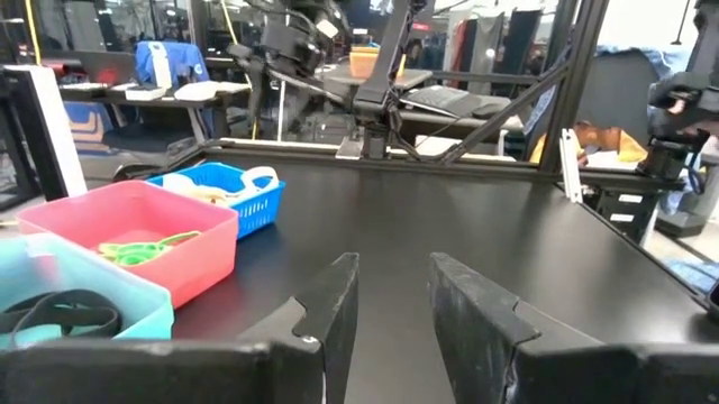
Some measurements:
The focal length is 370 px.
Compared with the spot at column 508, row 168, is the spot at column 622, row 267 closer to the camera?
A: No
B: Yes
B: Yes

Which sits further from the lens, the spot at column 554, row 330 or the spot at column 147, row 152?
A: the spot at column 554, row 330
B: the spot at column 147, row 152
B: the spot at column 147, row 152

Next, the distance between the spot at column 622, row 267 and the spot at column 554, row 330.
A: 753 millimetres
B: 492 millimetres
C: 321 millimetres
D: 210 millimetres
B: 492 millimetres

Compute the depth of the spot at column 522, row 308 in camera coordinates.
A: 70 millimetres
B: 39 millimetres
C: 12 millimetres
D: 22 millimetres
A: 70 millimetres

